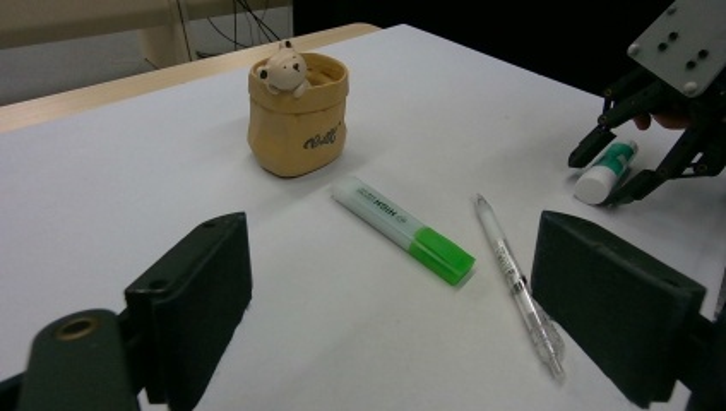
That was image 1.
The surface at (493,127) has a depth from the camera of 0.409 m.
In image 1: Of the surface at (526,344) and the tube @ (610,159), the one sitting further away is the tube @ (610,159).
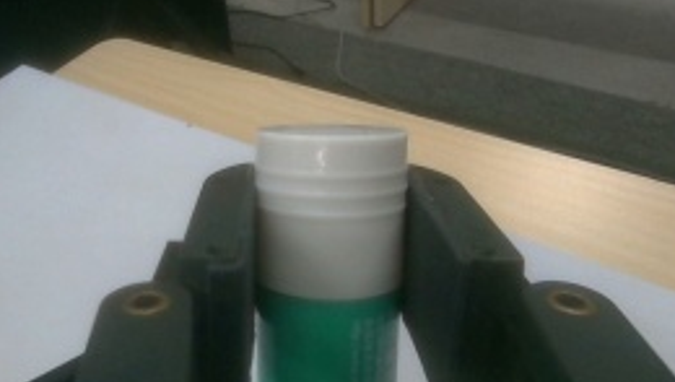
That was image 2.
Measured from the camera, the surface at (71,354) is 0.269 m away.
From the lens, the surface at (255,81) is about 0.463 m away.
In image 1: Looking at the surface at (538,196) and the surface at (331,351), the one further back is the surface at (538,196).
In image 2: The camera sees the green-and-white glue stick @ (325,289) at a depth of 0.078 m.
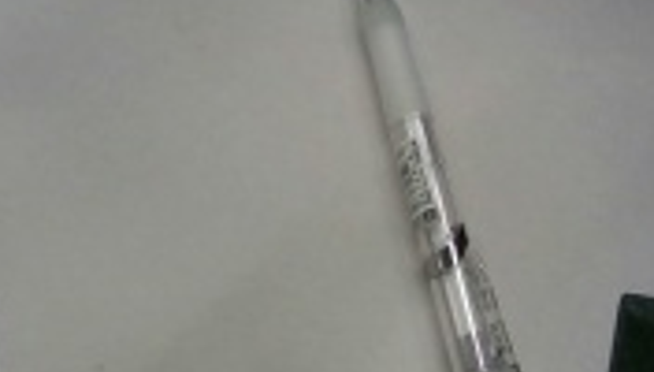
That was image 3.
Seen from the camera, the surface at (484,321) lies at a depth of 0.187 m.
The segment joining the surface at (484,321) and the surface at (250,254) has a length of 0.056 m.
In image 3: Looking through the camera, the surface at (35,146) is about 0.191 m away.
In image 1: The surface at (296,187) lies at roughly 0.306 m from the camera.
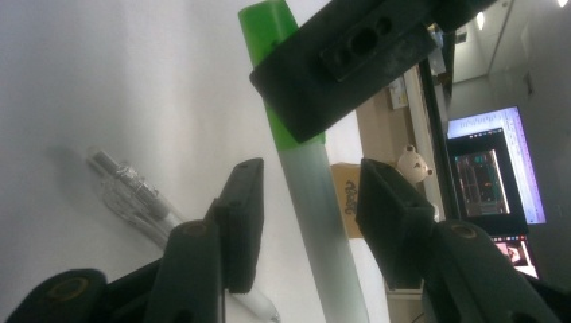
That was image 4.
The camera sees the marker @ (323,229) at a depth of 0.091 m.
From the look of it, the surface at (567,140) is 3.048 m from the camera.
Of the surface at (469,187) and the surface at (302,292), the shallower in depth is the surface at (302,292).
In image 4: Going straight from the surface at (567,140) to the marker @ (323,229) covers 4.182 m.
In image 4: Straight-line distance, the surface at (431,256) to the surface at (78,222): 0.112 m.
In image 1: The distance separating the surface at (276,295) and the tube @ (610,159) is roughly 0.307 m.
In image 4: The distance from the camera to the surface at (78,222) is 0.103 m.
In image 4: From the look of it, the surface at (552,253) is 3.081 m from the camera.
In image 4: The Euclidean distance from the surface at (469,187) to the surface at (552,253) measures 2.457 m.
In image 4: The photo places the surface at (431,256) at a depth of 0.068 m.
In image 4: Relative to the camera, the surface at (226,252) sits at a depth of 0.071 m.
